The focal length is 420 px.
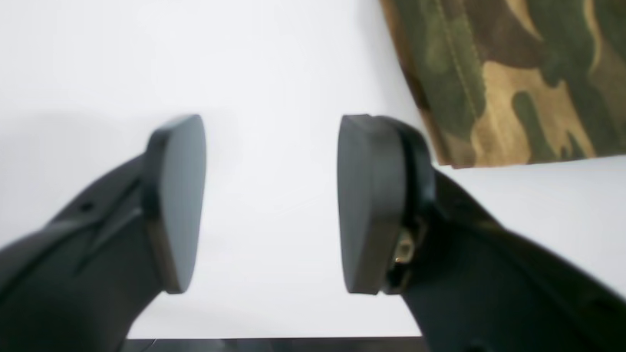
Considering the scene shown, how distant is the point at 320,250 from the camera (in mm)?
196

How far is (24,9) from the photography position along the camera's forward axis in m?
0.177

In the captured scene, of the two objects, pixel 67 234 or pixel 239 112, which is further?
pixel 239 112

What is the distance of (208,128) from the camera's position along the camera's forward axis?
18.1 centimetres

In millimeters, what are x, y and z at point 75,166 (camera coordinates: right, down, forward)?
(-126, -5, 211)

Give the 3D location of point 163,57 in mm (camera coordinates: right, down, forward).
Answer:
(-63, -50, 171)

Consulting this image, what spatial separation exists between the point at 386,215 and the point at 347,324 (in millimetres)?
149

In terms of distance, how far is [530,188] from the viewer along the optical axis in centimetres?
16.2

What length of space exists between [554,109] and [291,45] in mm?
91

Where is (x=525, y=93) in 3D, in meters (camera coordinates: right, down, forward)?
(0.067, -0.027, 0.137)

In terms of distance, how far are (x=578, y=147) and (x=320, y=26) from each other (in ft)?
0.310

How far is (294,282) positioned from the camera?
0.209 meters

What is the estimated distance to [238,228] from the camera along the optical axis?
202 mm

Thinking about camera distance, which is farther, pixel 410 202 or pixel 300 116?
pixel 300 116

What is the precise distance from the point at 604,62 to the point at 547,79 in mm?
17

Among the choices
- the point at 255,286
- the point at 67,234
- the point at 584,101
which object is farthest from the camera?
the point at 255,286

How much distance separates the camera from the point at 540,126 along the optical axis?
5.46 inches

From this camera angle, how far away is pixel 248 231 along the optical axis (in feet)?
0.661

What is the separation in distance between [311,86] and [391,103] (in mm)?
31

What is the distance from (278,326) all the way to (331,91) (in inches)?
5.25

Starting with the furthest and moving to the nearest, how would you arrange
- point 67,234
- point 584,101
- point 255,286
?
point 255,286, point 584,101, point 67,234

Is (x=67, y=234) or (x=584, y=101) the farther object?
(x=584, y=101)

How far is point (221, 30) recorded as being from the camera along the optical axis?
0.161 m
